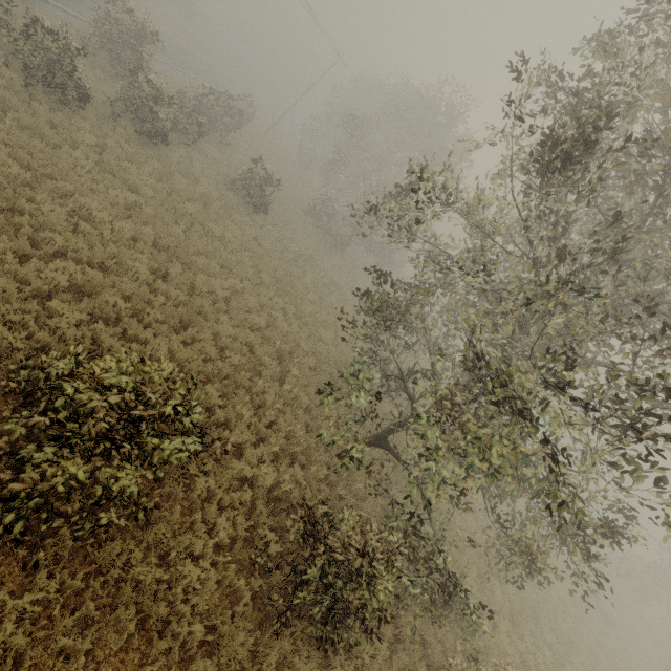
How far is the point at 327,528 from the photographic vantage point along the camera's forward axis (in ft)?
25.7

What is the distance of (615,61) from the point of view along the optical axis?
5465mm

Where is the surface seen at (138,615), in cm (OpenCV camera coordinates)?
(-313, 446, 534)

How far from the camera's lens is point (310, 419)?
1175 centimetres

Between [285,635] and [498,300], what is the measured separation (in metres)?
8.26

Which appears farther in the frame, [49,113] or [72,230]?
[49,113]

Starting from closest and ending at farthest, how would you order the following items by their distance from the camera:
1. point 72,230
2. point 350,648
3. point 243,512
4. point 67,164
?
point 350,648
point 243,512
point 72,230
point 67,164

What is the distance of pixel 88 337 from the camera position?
25.0 ft

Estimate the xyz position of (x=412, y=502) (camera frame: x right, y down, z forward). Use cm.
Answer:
(125, 272, 546)

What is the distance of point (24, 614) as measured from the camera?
14.9ft

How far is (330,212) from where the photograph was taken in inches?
1126

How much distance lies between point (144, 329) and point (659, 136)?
36.6 ft

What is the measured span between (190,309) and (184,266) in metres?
2.70

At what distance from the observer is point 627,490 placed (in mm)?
4293

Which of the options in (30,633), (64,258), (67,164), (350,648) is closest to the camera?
(30,633)

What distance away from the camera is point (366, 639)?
6285mm

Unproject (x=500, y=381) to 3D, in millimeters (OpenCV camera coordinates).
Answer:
(2369, 654, 4812)

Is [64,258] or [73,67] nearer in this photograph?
[64,258]

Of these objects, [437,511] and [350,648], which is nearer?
[350,648]

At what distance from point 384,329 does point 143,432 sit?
6.28 metres

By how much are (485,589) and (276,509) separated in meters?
10.3

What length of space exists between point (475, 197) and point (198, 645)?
10699mm

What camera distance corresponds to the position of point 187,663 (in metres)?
5.54
